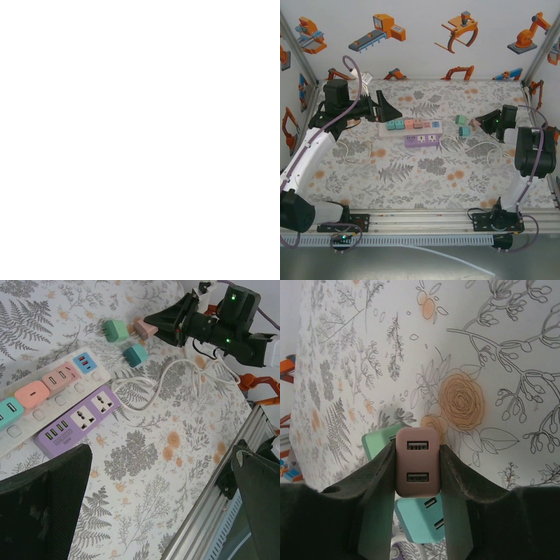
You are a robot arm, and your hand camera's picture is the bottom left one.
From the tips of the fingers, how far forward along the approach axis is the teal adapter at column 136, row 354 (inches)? The teal adapter at column 136, row 354: 14.0 in.
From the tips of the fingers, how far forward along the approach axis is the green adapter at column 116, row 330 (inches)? The green adapter at column 116, row 330: 14.9 in.
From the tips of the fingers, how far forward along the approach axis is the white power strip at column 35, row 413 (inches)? The white power strip at column 35, row 413: 5.8 in.
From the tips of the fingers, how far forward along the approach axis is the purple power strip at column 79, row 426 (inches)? The purple power strip at column 79, row 426: 6.2 in.
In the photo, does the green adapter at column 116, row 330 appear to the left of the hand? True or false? true
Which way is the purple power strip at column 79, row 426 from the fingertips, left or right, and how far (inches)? That's 5.4 in left.
